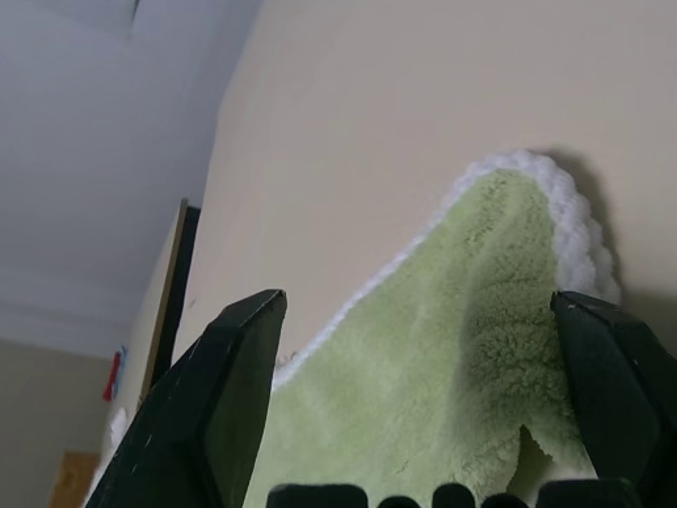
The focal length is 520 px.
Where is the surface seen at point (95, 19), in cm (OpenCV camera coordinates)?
(-62.5, -60.4, 135.0)

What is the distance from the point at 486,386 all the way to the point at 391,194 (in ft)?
0.503

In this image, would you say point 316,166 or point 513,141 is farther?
point 316,166

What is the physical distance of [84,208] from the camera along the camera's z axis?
186.1 cm

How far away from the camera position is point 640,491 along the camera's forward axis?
78mm

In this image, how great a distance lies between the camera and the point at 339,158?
36.6cm

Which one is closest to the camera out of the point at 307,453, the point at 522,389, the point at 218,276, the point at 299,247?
the point at 522,389

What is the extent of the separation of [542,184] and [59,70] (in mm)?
1631

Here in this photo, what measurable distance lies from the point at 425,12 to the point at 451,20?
0.040 meters

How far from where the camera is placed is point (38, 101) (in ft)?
5.032

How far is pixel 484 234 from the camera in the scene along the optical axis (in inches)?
6.42

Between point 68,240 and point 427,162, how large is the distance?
6.700 ft

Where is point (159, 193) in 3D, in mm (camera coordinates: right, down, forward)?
(-621, -208, 1813)

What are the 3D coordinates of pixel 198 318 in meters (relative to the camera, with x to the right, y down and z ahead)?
(-0.196, 0.091, 0.728)

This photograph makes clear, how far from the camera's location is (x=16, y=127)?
1.599m

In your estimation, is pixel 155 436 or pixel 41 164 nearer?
pixel 155 436

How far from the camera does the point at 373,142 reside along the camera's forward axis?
31.4 centimetres

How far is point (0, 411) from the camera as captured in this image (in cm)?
209.3

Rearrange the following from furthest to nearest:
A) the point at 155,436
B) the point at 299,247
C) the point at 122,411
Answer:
1. the point at 122,411
2. the point at 299,247
3. the point at 155,436

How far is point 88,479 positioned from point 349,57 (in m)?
1.872

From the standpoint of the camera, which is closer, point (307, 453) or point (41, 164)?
point (307, 453)

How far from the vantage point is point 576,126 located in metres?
0.160

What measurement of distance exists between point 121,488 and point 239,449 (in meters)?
0.027
